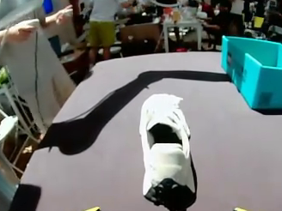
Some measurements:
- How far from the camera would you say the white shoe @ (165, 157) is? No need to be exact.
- 23 cm.
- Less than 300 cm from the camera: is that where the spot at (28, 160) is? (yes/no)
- Yes.
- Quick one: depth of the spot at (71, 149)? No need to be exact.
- 44 cm.
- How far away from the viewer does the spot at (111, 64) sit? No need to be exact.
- 97 cm.
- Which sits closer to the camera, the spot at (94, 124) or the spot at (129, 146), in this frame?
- The spot at (129, 146).
